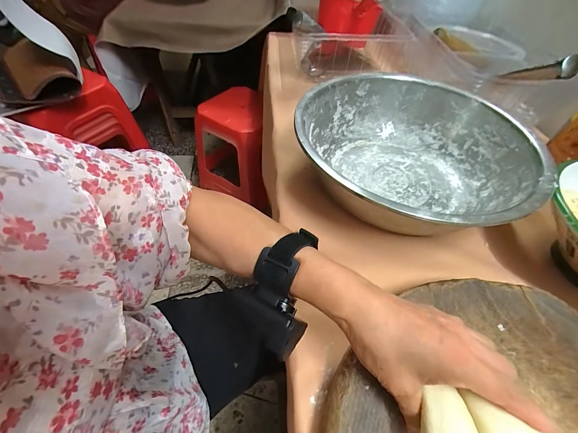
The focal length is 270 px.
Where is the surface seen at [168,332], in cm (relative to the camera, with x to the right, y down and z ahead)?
(-17.0, 16.4, 37.4)

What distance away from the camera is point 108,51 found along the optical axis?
917 mm

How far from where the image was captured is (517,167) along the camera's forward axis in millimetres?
382

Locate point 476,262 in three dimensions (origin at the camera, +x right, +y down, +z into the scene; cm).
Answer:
(25.9, 6.3, 36.7)

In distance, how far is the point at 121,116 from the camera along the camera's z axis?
0.960 m

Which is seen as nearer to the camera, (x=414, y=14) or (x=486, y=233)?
(x=486, y=233)

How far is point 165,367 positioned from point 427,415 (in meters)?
0.272

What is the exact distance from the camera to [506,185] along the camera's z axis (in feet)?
1.262

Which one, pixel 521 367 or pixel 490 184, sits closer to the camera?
pixel 521 367

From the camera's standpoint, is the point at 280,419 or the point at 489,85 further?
the point at 280,419

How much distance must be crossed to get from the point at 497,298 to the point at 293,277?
241 millimetres

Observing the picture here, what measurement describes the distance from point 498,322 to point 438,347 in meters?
0.153

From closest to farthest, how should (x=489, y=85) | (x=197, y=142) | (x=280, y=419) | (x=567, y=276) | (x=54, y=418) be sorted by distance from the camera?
(x=54, y=418)
(x=567, y=276)
(x=489, y=85)
(x=280, y=419)
(x=197, y=142)

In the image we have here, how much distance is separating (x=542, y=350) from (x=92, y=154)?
441mm

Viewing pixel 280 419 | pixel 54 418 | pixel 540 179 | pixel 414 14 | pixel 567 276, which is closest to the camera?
pixel 54 418

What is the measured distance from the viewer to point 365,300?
205 millimetres

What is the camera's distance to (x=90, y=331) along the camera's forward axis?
169 mm

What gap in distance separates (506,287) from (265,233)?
0.283 metres

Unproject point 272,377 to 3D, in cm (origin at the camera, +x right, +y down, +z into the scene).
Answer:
(-4.9, 48.6, 80.3)

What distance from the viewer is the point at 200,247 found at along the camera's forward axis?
258 millimetres

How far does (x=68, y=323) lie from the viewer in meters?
0.158

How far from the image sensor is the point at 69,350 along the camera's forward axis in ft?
0.515

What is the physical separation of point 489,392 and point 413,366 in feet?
0.156
